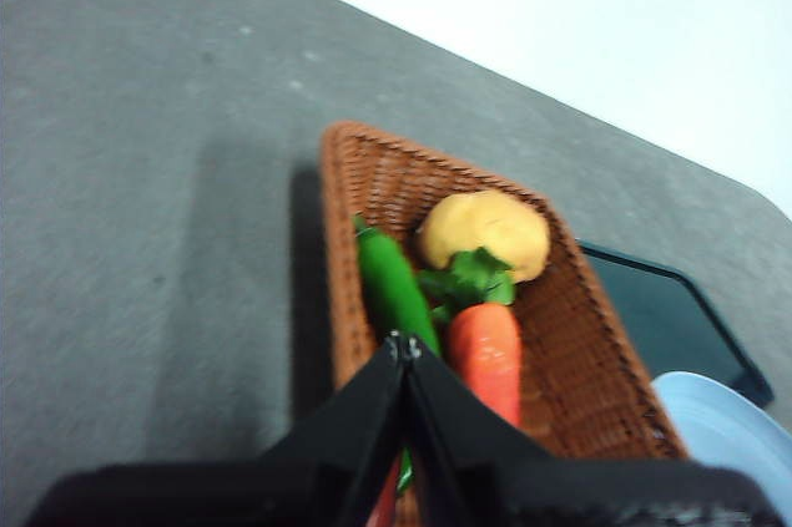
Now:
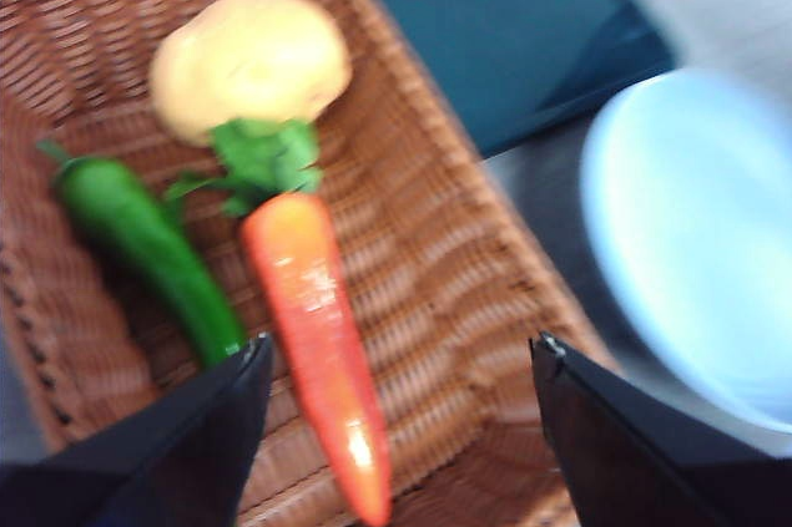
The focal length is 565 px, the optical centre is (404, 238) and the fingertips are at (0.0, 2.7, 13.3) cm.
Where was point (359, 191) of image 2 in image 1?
[527, 351]
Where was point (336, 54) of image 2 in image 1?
[546, 248]
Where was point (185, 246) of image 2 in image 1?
[423, 303]
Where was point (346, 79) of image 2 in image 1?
[540, 270]
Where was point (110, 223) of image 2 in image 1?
[382, 271]
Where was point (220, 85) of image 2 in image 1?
[479, 226]
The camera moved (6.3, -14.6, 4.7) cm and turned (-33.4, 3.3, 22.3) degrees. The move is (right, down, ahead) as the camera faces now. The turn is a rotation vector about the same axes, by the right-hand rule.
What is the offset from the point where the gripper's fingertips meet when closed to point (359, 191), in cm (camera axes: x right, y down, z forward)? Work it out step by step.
Same point in image 1: (527, 351)
Lens distortion: small
Without the rotation = (527, 351) rotated by (33.4, -3.3, -22.3) degrees = (469, -37)
Parallax in y = -37 - 191 = -228 px
Pixels from centre = -37 - 238 = -275 px
Depth = (focal length · move down - pixels from centre · move ahead) / parallax = (565 · (-14.6) - (-275) · 4.7) / (-228) = (-8249 - (-1292.5)) / (-228) = -6956.5 / (-228) = 30.5 cm
Right of the camera = (x - centre x) · depth / focal length = (359 - 404) · 30.5 / 565 = -2.4 cm
Down from the camera = (y - centre y) · depth / focal length = (191 - 238) · 30.5 / 565 = -2.5 cm
From the fingertips = (right, down, depth) - fingertips = (-2.4, -2.5, 30.5) - (0.0, 2.7, 13.3) = (-2.4, -5.2, 17.2) cm
Would closing now pinch that exact spot? no
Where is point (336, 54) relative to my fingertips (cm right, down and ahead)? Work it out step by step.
Same point in image 1: (546, 248)
Lens distortion: small
Without the rotation = (546, 248) rotated by (33.4, -3.3, -22.3) degrees = (456, -174)
Parallax in y = -174 - 54 = -228 px
Pixels from centre = -174 - 238 = -412 px
Depth = (focal length · move down - pixels from centre · move ahead) / parallax = (565 · (-14.6) - (-412) · 4.7) / (-228) = (-8249 - (-1936.4)) / (-228) = -6312.6 / (-228) = 27.7 cm
Right of the camera = (x - centre x) · depth / focal length = (336 - 404) · 27.7 / 565 = -3.3 cm
Down from the camera = (y - centre y) · depth / focal length = (54 - 238) · 27.7 / 565 = -9.0 cm
From the fingertips = (right, down, depth) - fingertips = (-3.3, -9.0, 27.7) - (0.0, 2.7, 13.3) = (-3.3, -11.7, 14.4) cm
Would closing now pinch that exact spot? no
